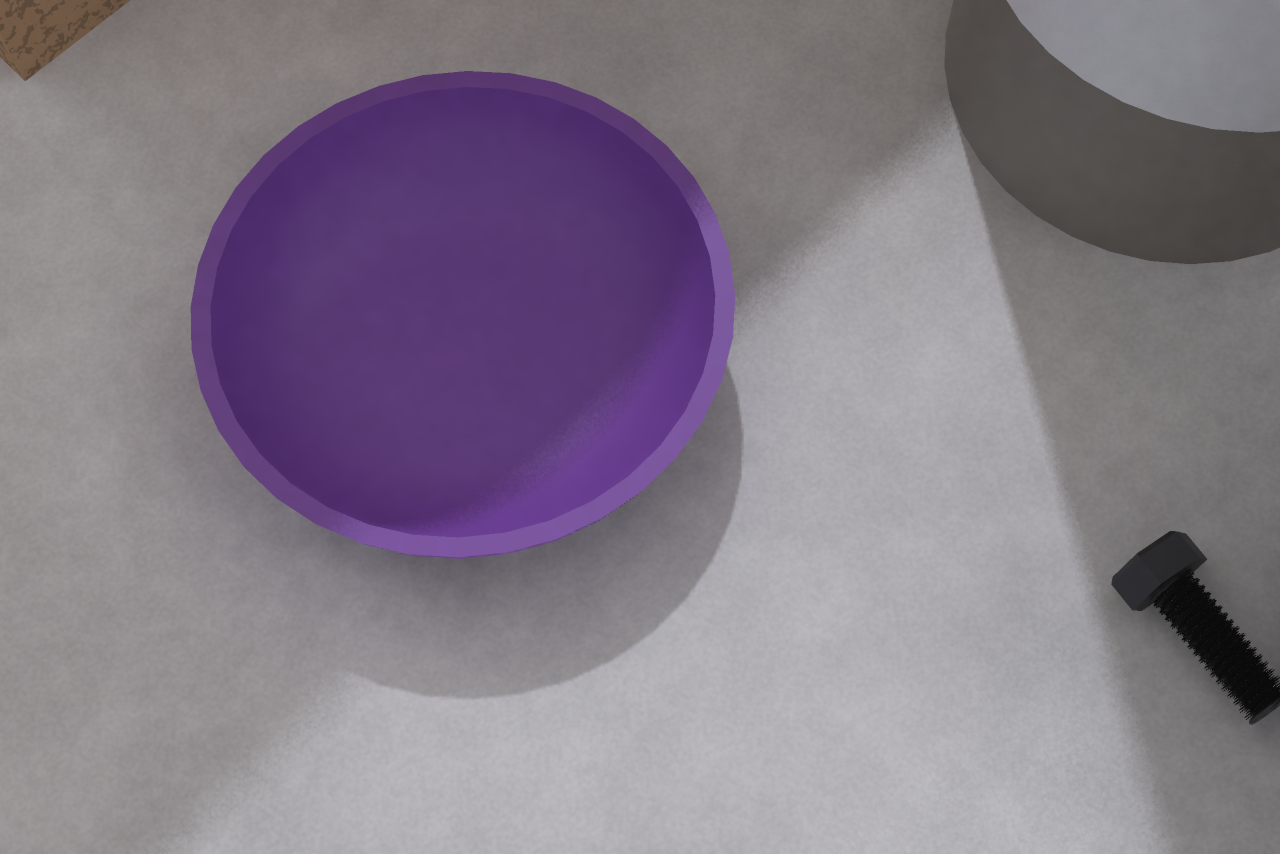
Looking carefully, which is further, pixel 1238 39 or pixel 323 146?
pixel 323 146

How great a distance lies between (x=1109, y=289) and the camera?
1.055 feet

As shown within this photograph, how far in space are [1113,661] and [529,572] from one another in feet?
0.291

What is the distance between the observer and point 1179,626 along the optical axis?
0.956 ft

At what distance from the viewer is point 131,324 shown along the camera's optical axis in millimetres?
321

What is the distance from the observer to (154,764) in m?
0.292

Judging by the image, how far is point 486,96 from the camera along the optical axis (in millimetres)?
316

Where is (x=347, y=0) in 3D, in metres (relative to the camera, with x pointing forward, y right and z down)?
(0.346, -0.051, -0.074)

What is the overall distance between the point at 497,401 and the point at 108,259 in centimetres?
7.1

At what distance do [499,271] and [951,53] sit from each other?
8.4cm

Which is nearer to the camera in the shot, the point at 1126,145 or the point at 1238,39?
the point at 1238,39

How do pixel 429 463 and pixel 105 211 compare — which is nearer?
pixel 429 463

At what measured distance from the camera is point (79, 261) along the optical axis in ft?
1.068

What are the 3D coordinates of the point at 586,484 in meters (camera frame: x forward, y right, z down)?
(0.299, -0.008, 0.009)

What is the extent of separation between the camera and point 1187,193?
304 mm

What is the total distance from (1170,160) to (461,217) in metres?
0.111

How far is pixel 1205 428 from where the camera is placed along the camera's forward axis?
312 mm

